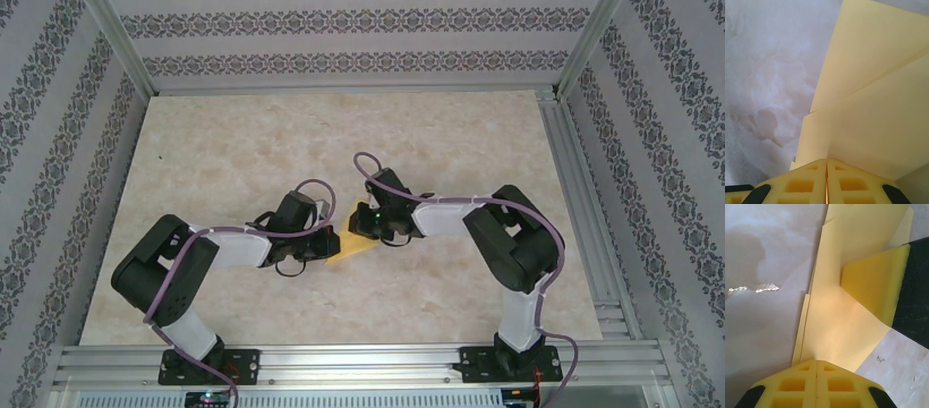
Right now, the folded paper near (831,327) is 25 mm from the gripper tips.
